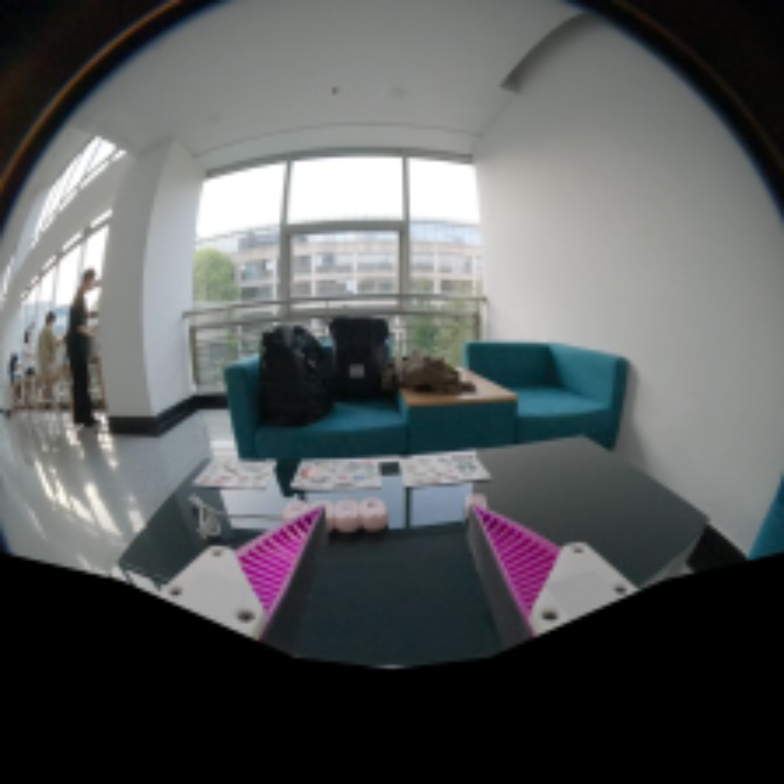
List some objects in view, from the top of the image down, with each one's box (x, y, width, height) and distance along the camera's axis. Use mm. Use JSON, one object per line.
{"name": "black backpack", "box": [329, 315, 59, 84], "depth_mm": 1520}
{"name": "black backpack", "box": [259, 326, 73, 101], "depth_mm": 1107}
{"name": "teal sofa", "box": [462, 340, 164, 108], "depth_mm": 1666}
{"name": "brown bag", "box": [396, 354, 80, 42], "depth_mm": 1232}
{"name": "teal sofa", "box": [224, 354, 182, 104], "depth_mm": 1155}
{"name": "wooden side table", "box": [399, 368, 119, 87], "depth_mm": 1171}
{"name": "printed paper sheet", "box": [399, 452, 91, 34], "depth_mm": 755}
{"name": "printed paper sheet", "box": [192, 458, 84, 32], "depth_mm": 697}
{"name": "printed paper sheet", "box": [290, 458, 92, 32], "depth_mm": 728}
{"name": "pink cup", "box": [360, 497, 28, 35], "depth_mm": 525}
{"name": "pink cup", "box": [332, 500, 28, 32], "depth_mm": 521}
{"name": "pink cup", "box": [280, 500, 32, 22], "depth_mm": 522}

